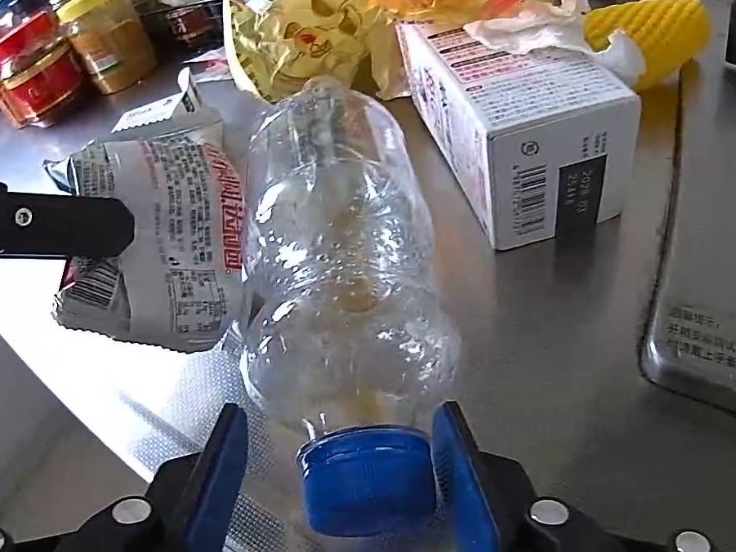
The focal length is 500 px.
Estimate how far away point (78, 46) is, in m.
0.40
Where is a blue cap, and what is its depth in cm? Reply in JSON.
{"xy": [370, 481], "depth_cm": 9.9}
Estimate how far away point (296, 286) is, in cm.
12.3
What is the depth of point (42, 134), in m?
0.44
